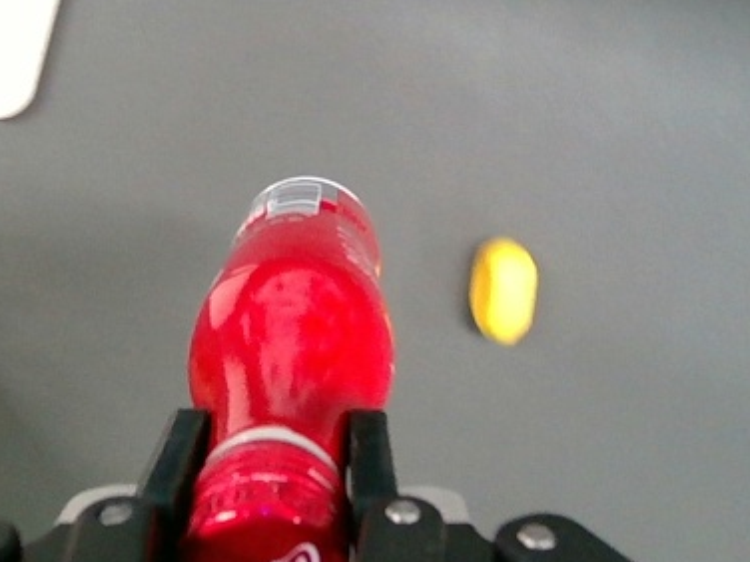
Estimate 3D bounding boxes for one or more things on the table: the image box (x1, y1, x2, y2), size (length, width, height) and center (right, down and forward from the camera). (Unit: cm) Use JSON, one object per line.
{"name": "yellow oval object", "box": [469, 237, 539, 345], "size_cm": [8.3, 5.2, 4.6], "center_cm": [10.4, 0.5, 66.3]}

